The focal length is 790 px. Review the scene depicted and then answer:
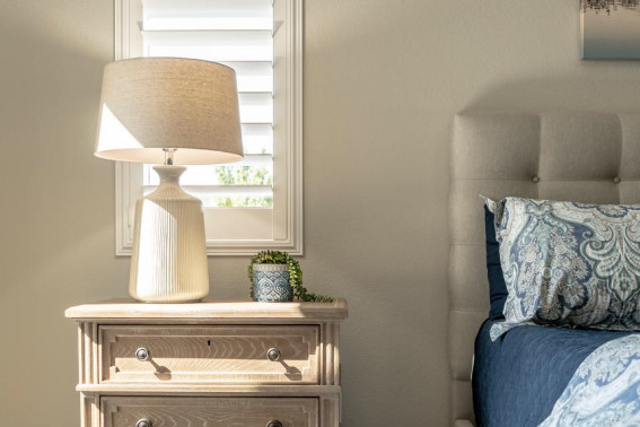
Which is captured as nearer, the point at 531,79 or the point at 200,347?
the point at 200,347

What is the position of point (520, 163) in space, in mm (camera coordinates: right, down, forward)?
(612, -151, 2415)

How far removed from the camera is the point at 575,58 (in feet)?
8.40

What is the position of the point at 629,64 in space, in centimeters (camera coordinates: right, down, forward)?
(99, -47, 256)

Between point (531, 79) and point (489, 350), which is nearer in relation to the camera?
point (489, 350)

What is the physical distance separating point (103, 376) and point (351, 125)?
1.10m

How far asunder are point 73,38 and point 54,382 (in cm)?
110

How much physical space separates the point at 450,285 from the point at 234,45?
1.03 metres

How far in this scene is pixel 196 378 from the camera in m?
2.01

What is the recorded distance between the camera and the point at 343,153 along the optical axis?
2.54 meters

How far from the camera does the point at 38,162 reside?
2.55 meters

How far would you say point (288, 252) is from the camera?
252 cm

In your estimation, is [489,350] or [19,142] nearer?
[489,350]

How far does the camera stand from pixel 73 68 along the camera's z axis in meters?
2.56

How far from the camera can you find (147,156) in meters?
2.37

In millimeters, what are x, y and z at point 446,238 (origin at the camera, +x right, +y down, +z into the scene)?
(405, 82, 2523)

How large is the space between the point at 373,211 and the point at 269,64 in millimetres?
572

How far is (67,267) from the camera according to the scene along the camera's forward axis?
253cm

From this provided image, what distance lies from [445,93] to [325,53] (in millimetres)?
402

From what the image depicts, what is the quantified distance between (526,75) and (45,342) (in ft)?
5.80

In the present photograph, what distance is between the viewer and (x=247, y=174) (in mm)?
2537
